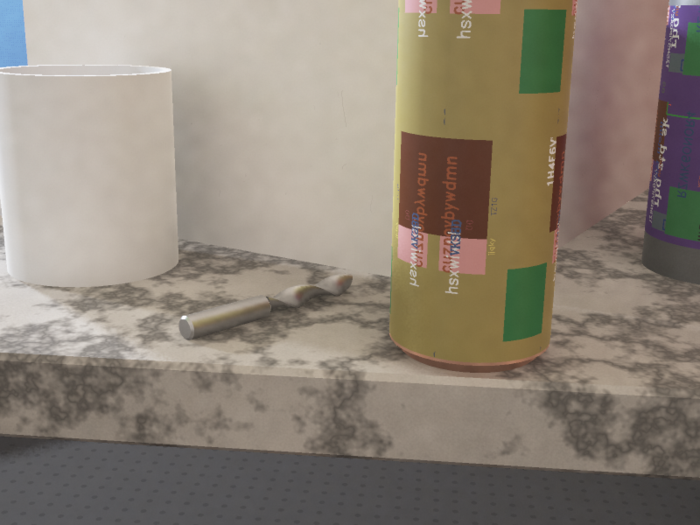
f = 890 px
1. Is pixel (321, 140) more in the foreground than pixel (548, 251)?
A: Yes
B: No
B
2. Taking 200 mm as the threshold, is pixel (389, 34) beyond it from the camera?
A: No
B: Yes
B
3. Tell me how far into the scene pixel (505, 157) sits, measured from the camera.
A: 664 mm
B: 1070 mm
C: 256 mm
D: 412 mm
C
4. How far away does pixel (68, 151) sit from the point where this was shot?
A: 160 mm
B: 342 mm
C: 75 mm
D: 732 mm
B
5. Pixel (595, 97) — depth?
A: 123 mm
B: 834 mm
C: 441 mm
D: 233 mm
C
